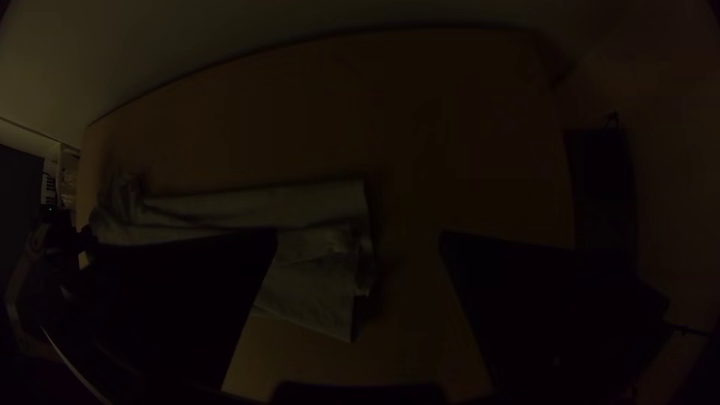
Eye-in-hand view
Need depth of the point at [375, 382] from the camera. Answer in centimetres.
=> 26.5 centimetres
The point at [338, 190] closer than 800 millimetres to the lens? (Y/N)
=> Y
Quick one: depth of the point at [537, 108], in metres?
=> 0.300 metres
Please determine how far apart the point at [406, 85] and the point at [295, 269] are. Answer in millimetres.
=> 278 millimetres
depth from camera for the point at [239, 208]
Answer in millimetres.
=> 325 millimetres
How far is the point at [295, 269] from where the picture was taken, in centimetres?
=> 29.6 centimetres
